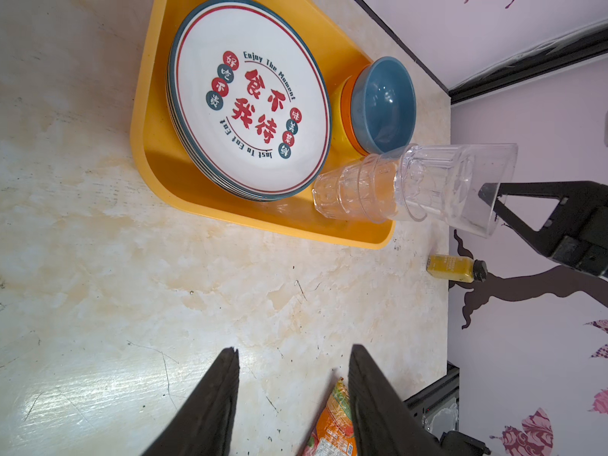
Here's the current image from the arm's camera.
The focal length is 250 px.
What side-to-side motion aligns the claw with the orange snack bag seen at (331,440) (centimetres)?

6.0 centimetres to the right.

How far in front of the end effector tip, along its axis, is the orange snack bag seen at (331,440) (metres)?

Around 0.124 metres.

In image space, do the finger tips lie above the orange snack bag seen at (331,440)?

Yes.

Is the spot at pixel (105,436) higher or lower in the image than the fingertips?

Lower.

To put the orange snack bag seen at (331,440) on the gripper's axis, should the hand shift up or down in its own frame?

Down.

